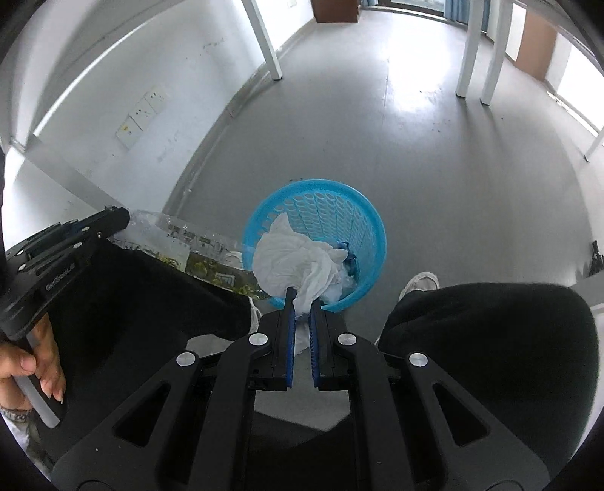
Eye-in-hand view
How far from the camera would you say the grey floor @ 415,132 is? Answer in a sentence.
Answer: It's about 0.775 metres away.
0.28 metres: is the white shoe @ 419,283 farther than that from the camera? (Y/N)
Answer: Y
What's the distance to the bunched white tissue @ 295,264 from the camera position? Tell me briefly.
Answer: Close to 0.134 metres.
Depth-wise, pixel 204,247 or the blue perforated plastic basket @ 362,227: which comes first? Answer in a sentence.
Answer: That's pixel 204,247.
